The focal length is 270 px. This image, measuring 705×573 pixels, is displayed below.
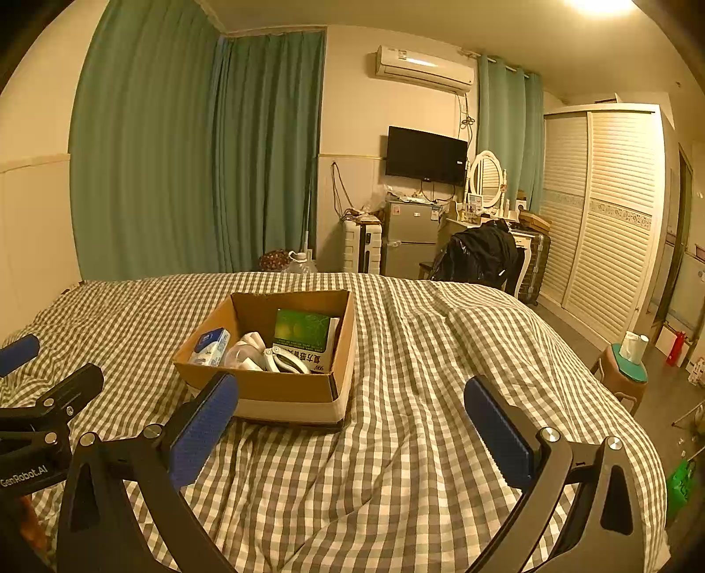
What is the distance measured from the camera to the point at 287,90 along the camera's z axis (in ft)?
5.992

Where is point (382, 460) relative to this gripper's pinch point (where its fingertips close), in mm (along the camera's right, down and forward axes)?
(31, 141, 124)

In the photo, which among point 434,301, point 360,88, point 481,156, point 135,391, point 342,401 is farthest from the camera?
point 481,156

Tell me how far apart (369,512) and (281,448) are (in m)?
0.150

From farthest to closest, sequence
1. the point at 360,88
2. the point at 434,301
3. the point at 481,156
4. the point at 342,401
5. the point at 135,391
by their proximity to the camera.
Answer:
the point at 481,156
the point at 360,88
the point at 434,301
the point at 135,391
the point at 342,401

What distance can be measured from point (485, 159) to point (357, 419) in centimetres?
254.6

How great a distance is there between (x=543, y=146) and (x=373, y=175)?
1.900 m

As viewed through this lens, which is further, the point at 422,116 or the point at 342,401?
the point at 422,116

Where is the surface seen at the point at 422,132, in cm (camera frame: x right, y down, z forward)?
(59.2, -138.2, 195.9)

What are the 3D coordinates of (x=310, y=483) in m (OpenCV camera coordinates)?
(-0.046, 0.205, 0.242)

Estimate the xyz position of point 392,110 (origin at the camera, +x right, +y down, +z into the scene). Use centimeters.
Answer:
(34.5, -159.0, 192.5)

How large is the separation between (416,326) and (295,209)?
2038 millimetres

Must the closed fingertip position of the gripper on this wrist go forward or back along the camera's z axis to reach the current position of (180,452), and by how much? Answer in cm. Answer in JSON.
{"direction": "back", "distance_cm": 7.2}

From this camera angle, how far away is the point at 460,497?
0.563 feet

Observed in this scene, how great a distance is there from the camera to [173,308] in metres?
0.569

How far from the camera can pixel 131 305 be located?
0.532 metres

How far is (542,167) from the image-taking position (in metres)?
2.065

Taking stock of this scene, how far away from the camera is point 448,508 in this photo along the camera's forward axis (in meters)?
0.165

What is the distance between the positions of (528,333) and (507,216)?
2339 millimetres

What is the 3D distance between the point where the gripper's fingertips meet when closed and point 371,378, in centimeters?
27.4

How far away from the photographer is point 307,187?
2230 mm

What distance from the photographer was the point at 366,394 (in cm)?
35.8

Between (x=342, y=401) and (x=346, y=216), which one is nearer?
(x=342, y=401)

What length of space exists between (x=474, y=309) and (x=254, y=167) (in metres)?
2.247

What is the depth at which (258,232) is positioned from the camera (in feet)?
7.597

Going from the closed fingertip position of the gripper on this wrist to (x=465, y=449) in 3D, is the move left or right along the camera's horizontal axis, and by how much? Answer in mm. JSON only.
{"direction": "right", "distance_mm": 114}
